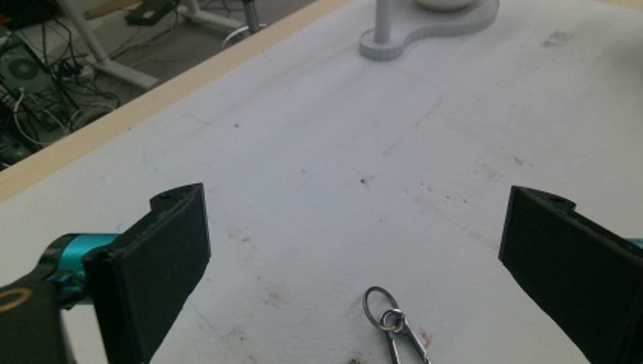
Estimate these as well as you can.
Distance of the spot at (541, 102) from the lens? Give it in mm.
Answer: The spot at (541, 102) sits 361 millimeters from the camera.
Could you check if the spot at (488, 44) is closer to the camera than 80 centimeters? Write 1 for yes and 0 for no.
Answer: 1
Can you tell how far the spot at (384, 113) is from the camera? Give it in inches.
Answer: The camera is separated from the spot at (384, 113) by 14.3 inches.
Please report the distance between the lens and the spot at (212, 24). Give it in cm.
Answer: From where the picture was taken, the spot at (212, 24) is about 184.0 centimeters away.
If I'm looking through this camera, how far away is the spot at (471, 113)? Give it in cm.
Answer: In this image, the depth of the spot at (471, 113) is roughly 35.6 centimeters.
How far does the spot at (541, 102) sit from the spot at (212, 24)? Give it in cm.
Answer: The distance of the spot at (212, 24) from the spot at (541, 102) is about 188.4 centimeters.
